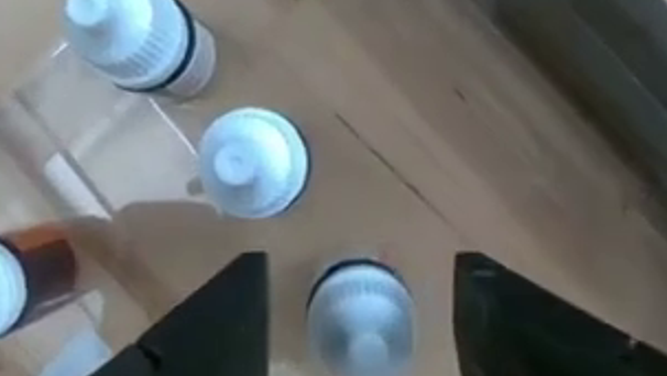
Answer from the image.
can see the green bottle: NO
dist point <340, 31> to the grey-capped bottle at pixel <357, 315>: 2.6 inches
